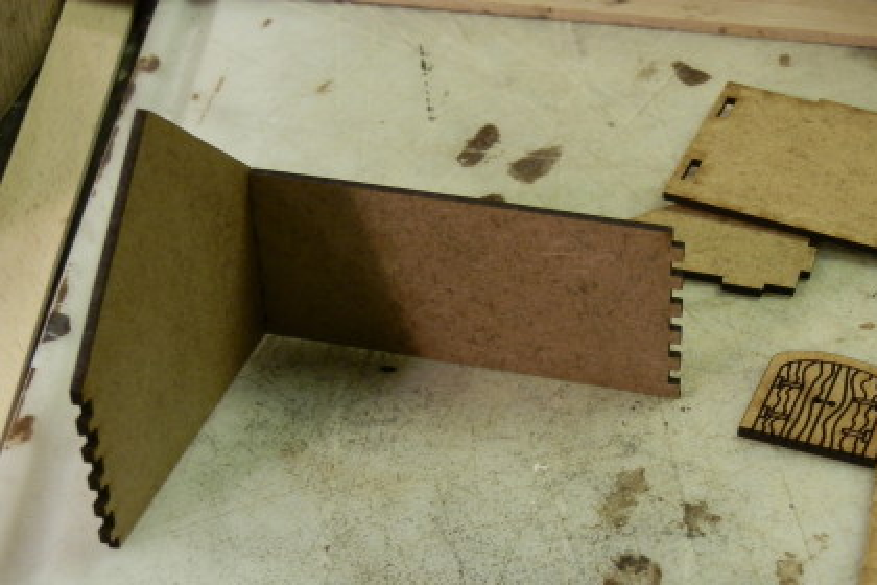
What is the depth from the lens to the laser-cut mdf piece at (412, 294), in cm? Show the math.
Edges: (83, 328), (679, 328)
Actual size across the view ≈ 13.9 cm
Size in pixels = 679 - 83 = 596 px
Focal length ≈ 1970 px
Distance from the camera = focal length × actual size / size in pixels = 1970 × 13.9 / 596 = 45.9 cm
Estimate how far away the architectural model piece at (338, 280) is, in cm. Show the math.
Edges: (84, 329), (681, 329)
Actual size across the view ≈ 13.9 cm
Size in pixels = 681 - 84 = 597 px
Distance from the camera = focal length × actual size / size in pixels = 1970 × 13.9 / 597 = 45.9 cm
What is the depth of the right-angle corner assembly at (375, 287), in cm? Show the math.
Edges: (84, 329), (681, 329)
Actual size across the view ≈ 13.9 cm
Size in pixels = 681 - 84 = 597 px
Distance from the camera = focal length × actual size / size in pixels = 1970 × 13.9 / 597 = 45.9 cm
